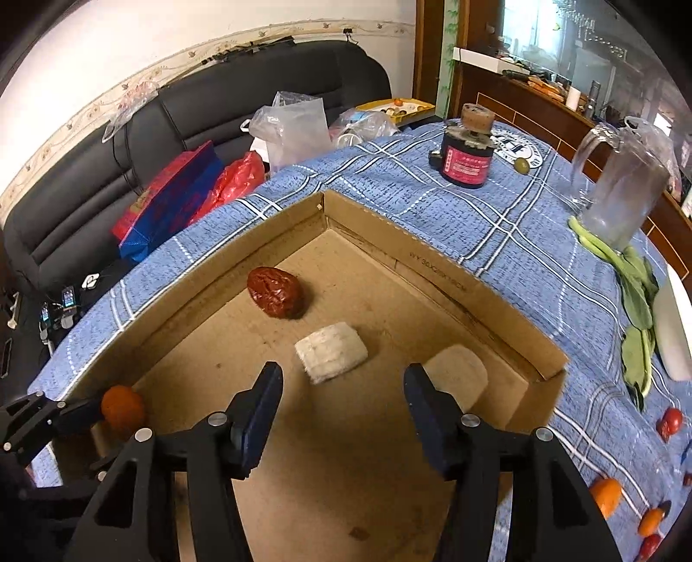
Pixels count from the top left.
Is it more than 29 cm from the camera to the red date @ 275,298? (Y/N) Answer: N
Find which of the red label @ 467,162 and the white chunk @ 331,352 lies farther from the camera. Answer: The red label sits farther back.
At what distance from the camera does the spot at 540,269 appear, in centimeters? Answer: Maybe 18.4 cm.
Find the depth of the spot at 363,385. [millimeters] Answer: Close to 143 mm.
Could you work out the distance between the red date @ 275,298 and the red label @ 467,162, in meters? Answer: My estimate is 0.226 m.
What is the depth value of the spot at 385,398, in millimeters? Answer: About 138 mm.
